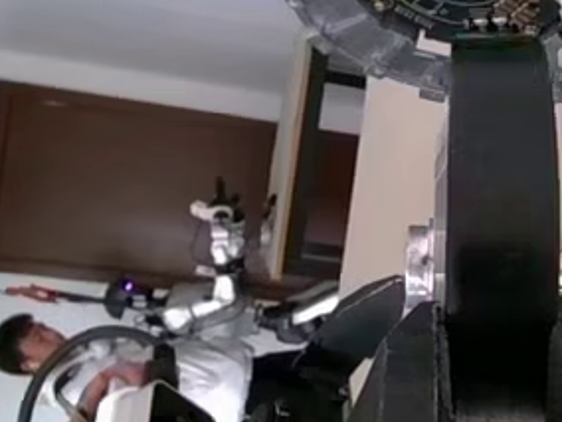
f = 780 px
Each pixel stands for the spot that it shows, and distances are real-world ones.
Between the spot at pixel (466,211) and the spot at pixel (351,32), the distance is 11.2 centimetres.
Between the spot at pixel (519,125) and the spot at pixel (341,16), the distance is 10.4 centimetres.
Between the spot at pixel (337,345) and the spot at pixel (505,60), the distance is 23.5 centimetres.
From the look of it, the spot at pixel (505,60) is 10.1 centimetres from the camera.
